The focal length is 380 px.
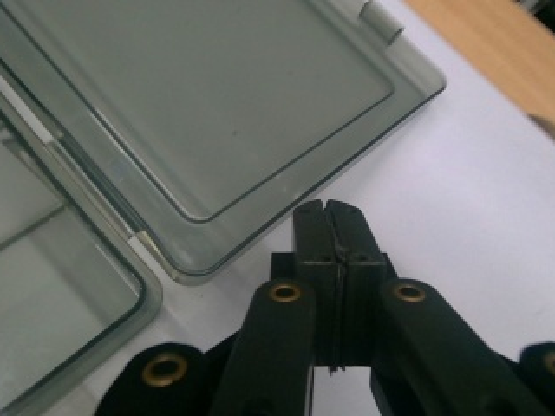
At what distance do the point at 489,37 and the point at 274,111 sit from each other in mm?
157

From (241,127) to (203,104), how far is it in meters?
0.017

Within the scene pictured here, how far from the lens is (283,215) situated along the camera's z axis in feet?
0.445

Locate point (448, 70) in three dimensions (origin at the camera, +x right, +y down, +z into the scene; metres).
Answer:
(0.081, -0.065, 0.174)

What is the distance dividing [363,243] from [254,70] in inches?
3.89

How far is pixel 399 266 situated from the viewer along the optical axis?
136 mm

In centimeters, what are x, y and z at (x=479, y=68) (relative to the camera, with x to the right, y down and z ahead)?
(11.4, -7.9, 20.6)

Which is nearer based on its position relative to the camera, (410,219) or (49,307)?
(49,307)

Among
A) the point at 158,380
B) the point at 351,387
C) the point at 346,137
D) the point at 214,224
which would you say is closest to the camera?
the point at 158,380

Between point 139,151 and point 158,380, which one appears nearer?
point 158,380

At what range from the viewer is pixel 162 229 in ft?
0.412

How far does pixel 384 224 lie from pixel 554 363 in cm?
8.8

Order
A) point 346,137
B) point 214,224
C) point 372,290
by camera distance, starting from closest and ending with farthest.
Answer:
point 372,290, point 214,224, point 346,137

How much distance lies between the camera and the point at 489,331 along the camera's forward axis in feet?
0.437

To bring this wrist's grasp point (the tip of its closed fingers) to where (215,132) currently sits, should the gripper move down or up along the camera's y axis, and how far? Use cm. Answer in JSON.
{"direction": "up", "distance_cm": 3.5}

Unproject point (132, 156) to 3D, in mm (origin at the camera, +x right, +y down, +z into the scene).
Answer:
(-50, -18, 132)

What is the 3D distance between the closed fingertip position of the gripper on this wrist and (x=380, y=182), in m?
0.047

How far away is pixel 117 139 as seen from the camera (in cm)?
13.4

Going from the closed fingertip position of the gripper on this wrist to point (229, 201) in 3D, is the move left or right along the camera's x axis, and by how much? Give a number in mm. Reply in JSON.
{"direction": "left", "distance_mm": 30}

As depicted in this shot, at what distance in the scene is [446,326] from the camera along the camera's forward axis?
0.060 metres

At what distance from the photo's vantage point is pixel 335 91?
6.19 inches

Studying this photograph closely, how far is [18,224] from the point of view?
11.7cm

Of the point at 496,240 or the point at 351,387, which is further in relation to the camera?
the point at 496,240

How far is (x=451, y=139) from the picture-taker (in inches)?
6.31

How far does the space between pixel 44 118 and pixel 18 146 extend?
0.041 feet

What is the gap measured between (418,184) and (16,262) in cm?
14.1

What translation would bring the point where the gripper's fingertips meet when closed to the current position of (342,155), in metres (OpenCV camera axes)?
(0.012, -0.027, 0.036)
